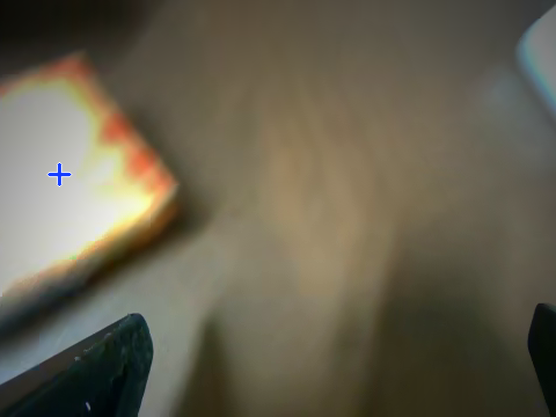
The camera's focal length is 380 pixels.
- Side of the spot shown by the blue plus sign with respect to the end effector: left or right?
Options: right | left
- left
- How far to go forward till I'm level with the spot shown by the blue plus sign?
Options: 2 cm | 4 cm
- 2 cm
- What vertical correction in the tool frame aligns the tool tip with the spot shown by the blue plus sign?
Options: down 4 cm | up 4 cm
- up 4 cm
